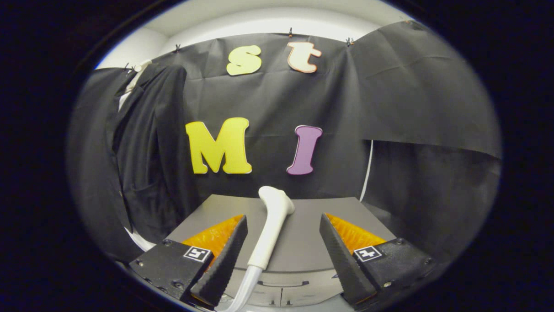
Please report the distance between the lens and the grey table at (309,230). A rough figure will do.
Depth: 312 mm.

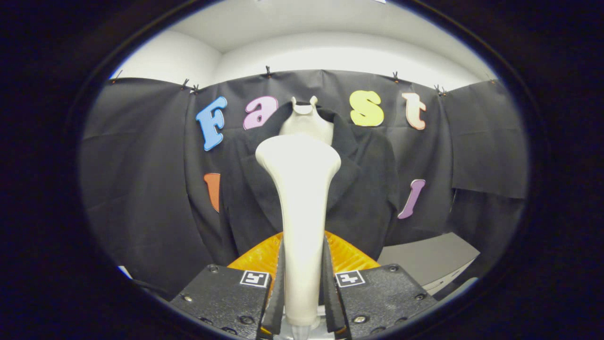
Please report the distance between the lens and the pale mannequin bust at (306,123). A rough figure will do.
Depth: 320 mm.

